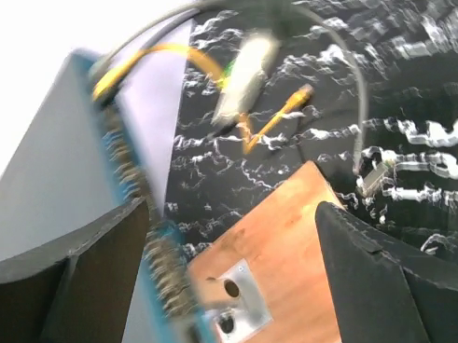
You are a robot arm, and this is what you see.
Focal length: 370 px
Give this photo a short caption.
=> Gripper above an orange-tan panel and cables
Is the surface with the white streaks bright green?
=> No, it's black.
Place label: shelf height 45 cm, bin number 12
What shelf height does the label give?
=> The label gives a shelf height of 45 cm.
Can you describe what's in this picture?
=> Two dark gripper fingers reach toward an orange-tan panel with a white piece on it, beside a blurry grey-blue object and some cables on a black surface with white streaks.
The point at (x=244, y=296), left or right of the fingertips, and how much?
=> 0.5 in to the right.
